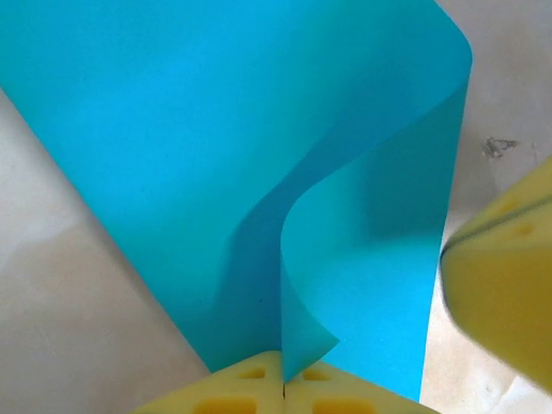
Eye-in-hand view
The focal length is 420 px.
- distance between point (246, 381) and point (16, 12) (cm): 8
- distance between point (386, 204) and point (123, 92) (cm): 6
- distance between point (113, 257) and point (309, 374) (cm): 5
- nearer to lens (point (246, 381) / point (386, 204)): point (246, 381)
